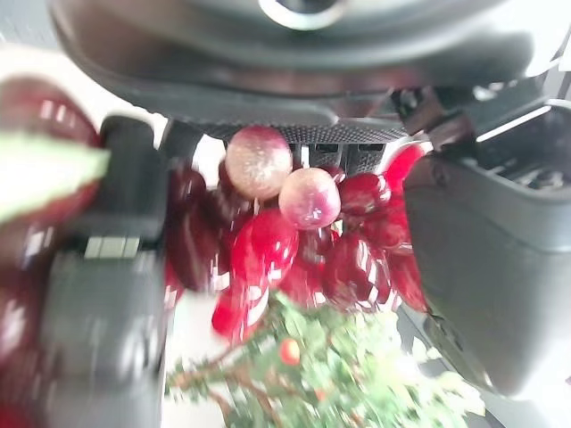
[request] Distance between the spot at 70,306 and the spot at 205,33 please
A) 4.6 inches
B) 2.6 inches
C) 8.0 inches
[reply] B
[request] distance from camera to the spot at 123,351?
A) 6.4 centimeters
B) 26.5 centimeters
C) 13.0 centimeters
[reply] A
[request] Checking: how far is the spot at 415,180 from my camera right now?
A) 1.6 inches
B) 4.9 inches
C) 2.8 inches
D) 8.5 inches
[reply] C
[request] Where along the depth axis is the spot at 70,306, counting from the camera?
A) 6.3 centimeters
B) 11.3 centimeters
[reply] A
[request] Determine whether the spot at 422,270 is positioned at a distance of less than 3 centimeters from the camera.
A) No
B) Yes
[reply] A
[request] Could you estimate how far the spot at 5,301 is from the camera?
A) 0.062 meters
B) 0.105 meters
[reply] A
